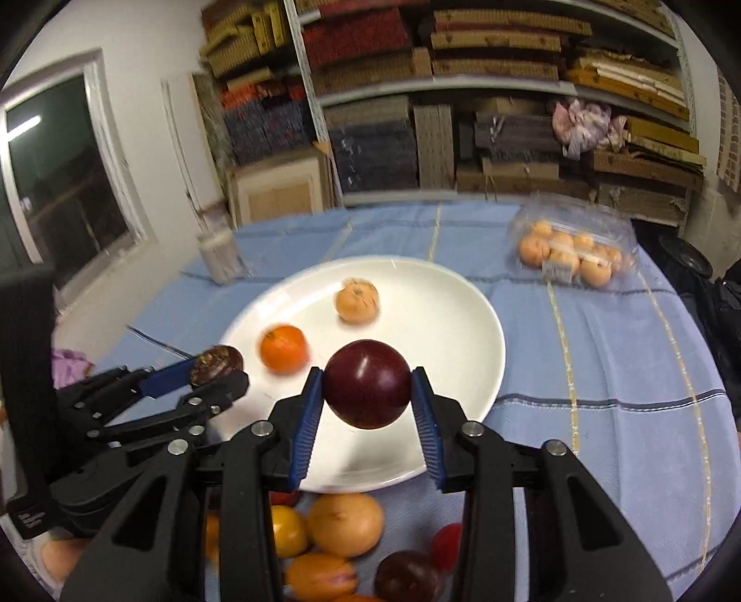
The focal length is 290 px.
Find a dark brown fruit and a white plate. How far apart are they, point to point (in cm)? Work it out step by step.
Dark brown fruit: pixel (366, 381), depth ≈ 10.9 cm
White plate: pixel (436, 318), depth ≈ 27.3 cm
Difference in the image plane ≈ 7.0 cm
Depth difference = 27.3 − 10.9 = 16.4 cm
Distance = √(difference in the image plane² + depth difference²) = √(7.0² + 16.4²) = 17.8 cm
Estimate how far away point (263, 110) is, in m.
1.202
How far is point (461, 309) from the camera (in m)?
0.257
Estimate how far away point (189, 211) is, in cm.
123.9
